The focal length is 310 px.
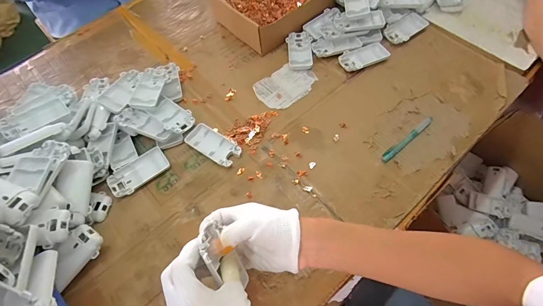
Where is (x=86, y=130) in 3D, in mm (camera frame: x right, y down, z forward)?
(-297, -36, 501)

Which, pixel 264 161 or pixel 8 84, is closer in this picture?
pixel 264 161

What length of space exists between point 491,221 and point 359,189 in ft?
1.47

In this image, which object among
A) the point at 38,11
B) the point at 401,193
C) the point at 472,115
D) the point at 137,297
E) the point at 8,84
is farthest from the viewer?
the point at 38,11

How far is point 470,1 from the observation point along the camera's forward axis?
0.65 meters

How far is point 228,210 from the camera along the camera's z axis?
1.270 feet

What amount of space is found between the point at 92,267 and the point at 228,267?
22.7 centimetres

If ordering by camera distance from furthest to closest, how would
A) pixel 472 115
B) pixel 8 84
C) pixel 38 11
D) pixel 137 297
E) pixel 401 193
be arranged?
1. pixel 38 11
2. pixel 8 84
3. pixel 472 115
4. pixel 401 193
5. pixel 137 297

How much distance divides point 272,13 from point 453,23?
37.4 centimetres

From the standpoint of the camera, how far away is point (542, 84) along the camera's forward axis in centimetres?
75.4

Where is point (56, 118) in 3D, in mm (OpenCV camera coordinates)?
(-357, -57, 519)

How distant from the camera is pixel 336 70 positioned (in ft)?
1.95

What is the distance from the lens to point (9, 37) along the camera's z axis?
1.63 meters

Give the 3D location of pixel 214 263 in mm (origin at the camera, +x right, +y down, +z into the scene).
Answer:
(-63, 122, 347)

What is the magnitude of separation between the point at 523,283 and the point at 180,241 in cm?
41.4

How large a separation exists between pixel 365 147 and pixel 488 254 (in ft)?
0.75

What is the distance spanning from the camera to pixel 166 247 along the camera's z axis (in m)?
0.45

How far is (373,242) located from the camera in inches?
13.74

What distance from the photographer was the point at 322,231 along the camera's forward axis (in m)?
0.34

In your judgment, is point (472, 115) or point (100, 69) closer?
point (472, 115)

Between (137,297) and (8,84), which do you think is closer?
(137,297)

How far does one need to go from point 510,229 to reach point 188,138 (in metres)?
0.75

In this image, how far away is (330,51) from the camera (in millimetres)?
619
